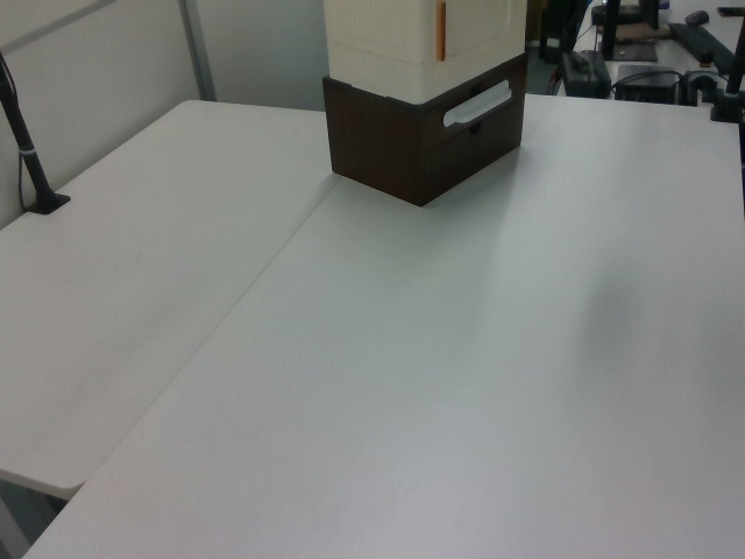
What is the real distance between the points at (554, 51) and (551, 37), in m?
0.023
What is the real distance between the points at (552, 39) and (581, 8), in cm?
8.6
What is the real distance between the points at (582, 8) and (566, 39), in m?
0.056
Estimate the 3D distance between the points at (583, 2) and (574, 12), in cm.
5.4
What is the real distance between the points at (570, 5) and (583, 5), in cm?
5.7
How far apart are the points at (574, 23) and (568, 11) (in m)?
0.077
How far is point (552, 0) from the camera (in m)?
0.949
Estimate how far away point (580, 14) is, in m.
1.036
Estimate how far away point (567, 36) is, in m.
1.069
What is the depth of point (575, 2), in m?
0.977
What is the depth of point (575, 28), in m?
1.058
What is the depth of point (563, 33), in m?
0.978
